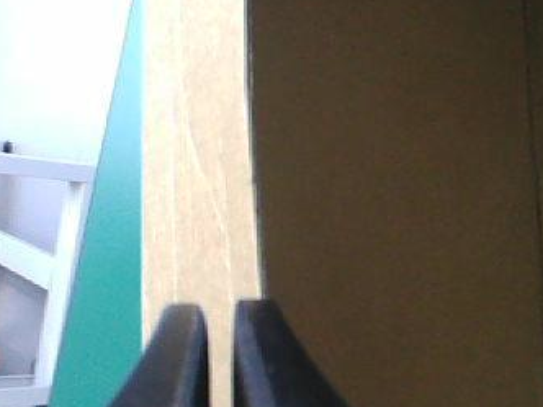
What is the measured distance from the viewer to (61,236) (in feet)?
5.665

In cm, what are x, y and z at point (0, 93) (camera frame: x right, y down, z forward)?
(-78.8, -31.9, 229.5)

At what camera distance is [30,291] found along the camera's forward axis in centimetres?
188.3

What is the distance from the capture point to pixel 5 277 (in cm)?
200.3

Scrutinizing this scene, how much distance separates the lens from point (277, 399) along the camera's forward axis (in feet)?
0.294

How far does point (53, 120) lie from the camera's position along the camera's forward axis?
80.10 inches

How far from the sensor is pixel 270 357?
3.88 inches

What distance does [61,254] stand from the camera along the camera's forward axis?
1.708 meters

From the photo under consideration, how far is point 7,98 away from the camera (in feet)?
7.394

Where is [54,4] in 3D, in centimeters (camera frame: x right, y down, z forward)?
(-58.7, -54.2, 213.3)

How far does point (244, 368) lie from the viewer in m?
0.098

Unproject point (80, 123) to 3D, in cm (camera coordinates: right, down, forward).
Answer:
(-46.2, -19.4, 192.7)
